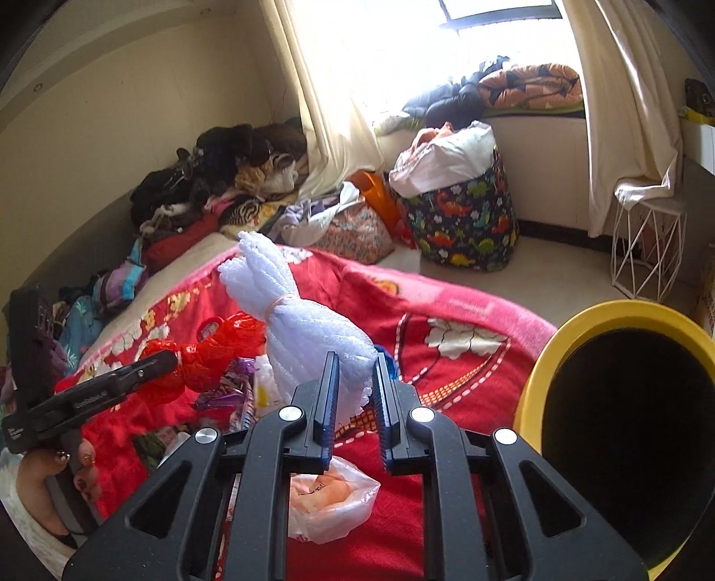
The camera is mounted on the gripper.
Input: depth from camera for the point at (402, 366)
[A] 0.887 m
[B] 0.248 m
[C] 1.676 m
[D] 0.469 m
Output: B
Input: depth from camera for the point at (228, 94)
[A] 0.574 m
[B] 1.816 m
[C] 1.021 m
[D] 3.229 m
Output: B
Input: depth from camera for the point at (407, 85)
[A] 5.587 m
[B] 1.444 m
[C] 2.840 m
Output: B
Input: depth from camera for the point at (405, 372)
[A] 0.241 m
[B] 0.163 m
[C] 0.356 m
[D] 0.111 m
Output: A
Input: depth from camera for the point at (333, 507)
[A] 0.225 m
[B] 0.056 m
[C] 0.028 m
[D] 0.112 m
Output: D
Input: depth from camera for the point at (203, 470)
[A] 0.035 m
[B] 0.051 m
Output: B
